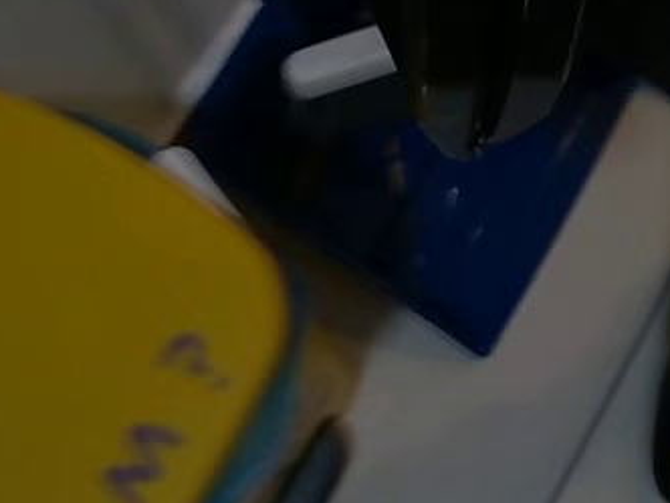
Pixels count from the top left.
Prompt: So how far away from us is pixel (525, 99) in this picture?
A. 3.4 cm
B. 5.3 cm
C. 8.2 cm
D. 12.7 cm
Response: C

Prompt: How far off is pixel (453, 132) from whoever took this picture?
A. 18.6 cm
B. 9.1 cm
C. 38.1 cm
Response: B

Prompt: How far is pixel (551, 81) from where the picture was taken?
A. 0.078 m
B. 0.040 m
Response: A

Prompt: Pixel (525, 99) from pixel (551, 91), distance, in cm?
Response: 0.3 cm.

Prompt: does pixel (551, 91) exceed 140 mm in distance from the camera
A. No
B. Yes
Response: A

